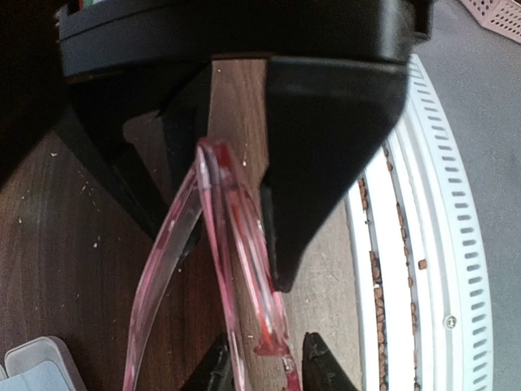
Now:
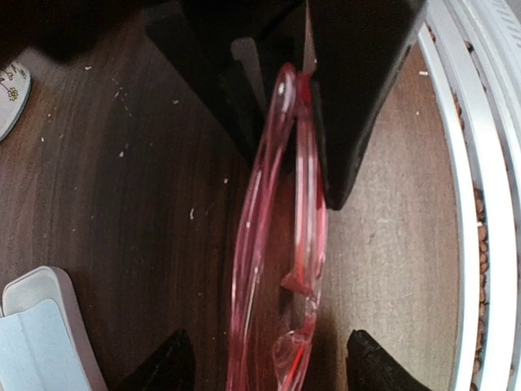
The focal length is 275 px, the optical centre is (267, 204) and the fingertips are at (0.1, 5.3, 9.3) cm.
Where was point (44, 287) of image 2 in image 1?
[44, 353]
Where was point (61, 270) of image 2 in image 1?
[58, 339]
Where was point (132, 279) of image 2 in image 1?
[117, 345]
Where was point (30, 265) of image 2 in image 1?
[25, 332]
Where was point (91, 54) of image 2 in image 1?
[54, 139]
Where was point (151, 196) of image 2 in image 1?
[124, 281]
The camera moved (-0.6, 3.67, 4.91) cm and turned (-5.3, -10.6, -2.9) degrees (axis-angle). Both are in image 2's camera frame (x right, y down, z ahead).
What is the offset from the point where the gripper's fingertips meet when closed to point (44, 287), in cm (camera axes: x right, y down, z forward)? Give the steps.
Match in image 1: (44, 353)
Lens distortion: too large to triangulate
Estimated depth ≈ 12.4 cm
Right of the camera ≈ -13.6 cm
Down from the camera ≈ 5.1 cm
Offset = (right, down, depth) − fingertips = (-13.6, 5.1, 12.4) − (0.1, 5.3, 9.3) = (-13.7, -0.2, 3.1) cm
Between the fingers? no
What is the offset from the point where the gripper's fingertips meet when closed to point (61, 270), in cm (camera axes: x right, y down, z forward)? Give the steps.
Match in image 1: (58, 339)
Lens distortion: too large to triangulate
Estimated depth ≈ 12.5 cm
Right of the camera ≈ -11.9 cm
Down from the camera ≈ 3.9 cm
Offset = (right, down, depth) − fingertips = (-11.9, 3.9, 12.5) − (0.1, 5.3, 9.3) = (-12.0, -1.4, 3.2) cm
Between the fingers? no
